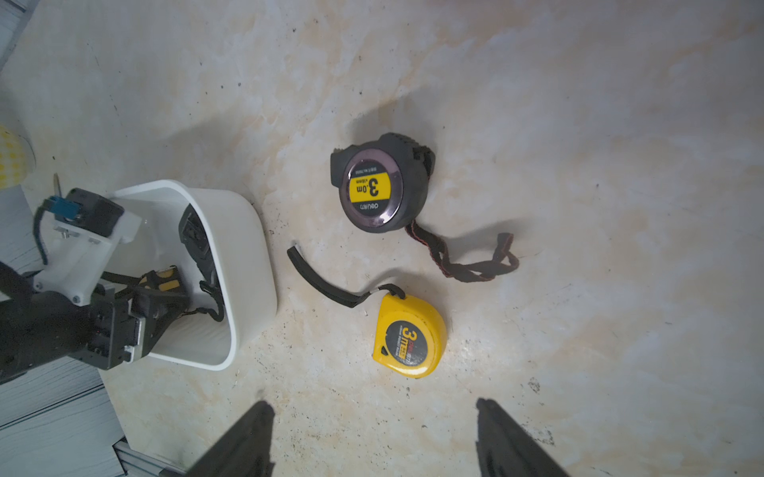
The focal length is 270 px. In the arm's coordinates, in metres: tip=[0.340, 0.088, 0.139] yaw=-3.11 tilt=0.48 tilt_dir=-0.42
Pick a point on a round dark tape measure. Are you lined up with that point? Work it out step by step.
Round dark tape measure: at (380, 171)
Where the gripper would land: (450, 281)
Error right in the picture ~ -0.042 m
Error up in the picture ~ 0.076 m
Picture right, in the arm's axes = (cos(yaw), sin(yaw)) = (cos(-3.11), sin(-3.11)) = (-1.000, -0.032)
Picture up, in the arm's axes = (-sin(yaw), cos(yaw)) = (0.032, -1.000)
Move = error right * picture right + error up * picture up = -0.042 * (-1.000, -0.032) + 0.076 * (0.032, -1.000) = (0.044, -0.075) m
Goal = tip + move = (0.340, 0.088) + (0.044, -0.075) = (0.384, 0.013) m
Length of the move = sqrt(0.044**2 + (-0.075)**2) = 0.087 m
Lined up (within 0.02 m)? 0.087 >= 0.02, so no
